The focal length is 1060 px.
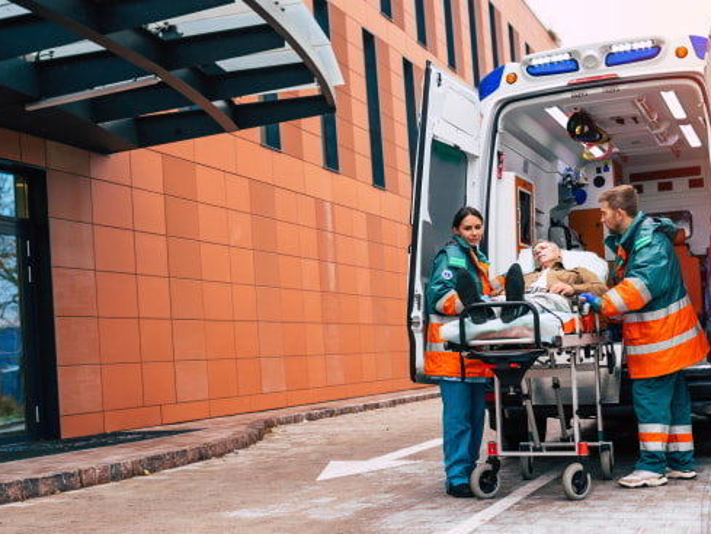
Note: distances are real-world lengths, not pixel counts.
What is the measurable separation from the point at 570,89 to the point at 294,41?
11.6ft

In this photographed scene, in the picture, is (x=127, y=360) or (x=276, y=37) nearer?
(x=276, y=37)

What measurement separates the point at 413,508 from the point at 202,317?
9102 millimetres

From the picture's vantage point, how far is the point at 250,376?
16215 millimetres

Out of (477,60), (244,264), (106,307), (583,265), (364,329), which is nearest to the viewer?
(583,265)

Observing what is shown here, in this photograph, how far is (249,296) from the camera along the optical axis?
16418 millimetres

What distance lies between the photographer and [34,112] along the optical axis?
11356 mm

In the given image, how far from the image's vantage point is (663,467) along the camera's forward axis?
6789 millimetres

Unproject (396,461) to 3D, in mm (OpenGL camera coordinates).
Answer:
(345, -1654, -9027)

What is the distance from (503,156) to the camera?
28.5ft

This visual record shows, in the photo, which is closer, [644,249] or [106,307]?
[644,249]

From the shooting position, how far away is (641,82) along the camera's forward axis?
7808 millimetres

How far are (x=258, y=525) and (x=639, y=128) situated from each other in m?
6.22

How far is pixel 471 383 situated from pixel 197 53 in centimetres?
538

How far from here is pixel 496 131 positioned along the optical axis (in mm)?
8358

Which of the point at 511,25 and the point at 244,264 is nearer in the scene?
the point at 244,264

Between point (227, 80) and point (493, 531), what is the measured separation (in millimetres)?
7742

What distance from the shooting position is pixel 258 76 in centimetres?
1205

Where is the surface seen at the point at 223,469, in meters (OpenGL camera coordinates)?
(-1.19, -1.82, -9.56)

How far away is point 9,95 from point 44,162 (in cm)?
169

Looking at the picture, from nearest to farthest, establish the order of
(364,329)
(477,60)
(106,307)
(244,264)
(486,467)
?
(486,467) → (106,307) → (244,264) → (364,329) → (477,60)

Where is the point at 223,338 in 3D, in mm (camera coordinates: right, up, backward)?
(-1951, -1050, -15613)

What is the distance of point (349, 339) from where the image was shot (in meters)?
19.9
